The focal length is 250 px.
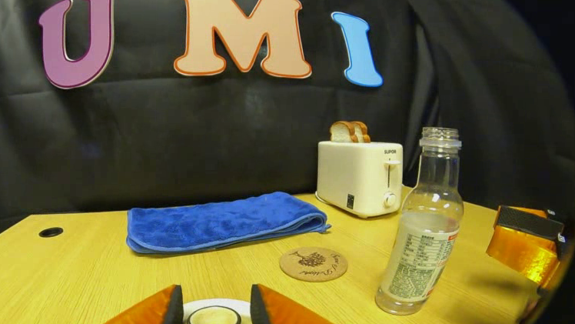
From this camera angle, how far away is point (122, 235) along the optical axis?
0.35 m

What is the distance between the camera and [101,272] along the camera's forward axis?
0.704 feet

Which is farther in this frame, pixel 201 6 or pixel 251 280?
pixel 201 6

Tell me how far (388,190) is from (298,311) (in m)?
0.42

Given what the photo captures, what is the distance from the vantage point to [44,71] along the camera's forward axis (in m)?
0.34

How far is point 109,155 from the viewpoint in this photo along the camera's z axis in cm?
45.3

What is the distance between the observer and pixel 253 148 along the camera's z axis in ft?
1.92

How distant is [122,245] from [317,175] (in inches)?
19.99

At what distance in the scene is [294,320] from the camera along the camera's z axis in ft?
0.31

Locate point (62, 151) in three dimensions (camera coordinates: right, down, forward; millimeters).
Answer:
(-515, -41, 398)

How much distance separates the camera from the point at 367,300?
8.36 inches

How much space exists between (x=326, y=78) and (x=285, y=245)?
49.9 cm

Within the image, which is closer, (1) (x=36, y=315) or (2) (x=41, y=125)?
(1) (x=36, y=315)

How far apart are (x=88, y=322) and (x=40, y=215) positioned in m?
0.51

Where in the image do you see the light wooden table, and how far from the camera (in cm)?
[32,285], 13.3 cm

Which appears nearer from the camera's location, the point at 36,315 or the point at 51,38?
the point at 36,315

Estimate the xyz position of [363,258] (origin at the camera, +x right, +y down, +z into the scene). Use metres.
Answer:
(0.115, 0.146, 0.313)

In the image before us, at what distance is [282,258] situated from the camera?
0.31m
